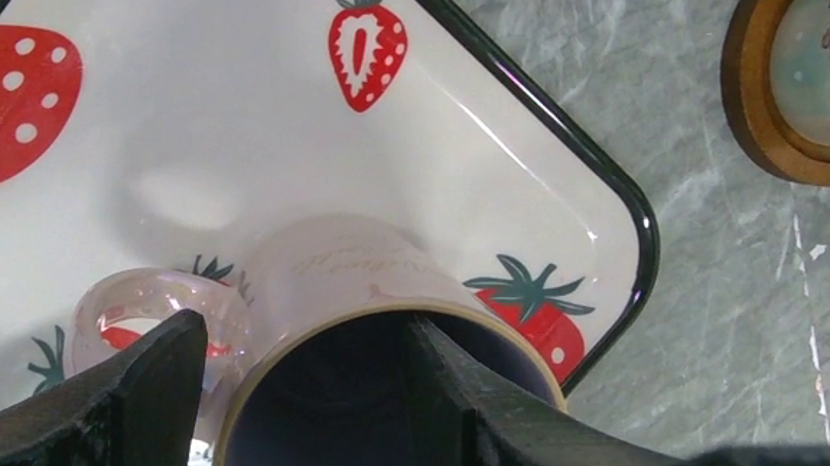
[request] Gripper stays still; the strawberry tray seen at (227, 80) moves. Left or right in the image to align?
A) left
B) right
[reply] B
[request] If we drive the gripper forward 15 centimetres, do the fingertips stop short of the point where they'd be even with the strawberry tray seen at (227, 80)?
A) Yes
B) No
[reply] B
